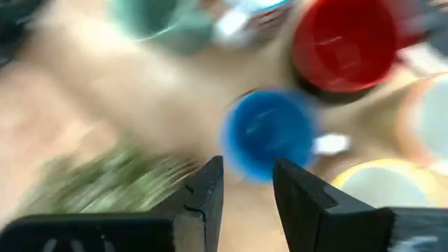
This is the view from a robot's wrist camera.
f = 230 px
- Determine the lateral and vertical displacement of the end effector required to align it with the yellow-rimmed white mug in the end effector's frame. Reply in plain English.
- To point right at the yellow-rimmed white mug, I need to shift 12.1 cm right and 5.3 cm down.
- Tell me how far into the scene the yellow-rimmed white mug sits, measured from the camera. Reply in plain English.
- In camera coordinates, the yellow-rimmed white mug has a depth of 18.6 cm.
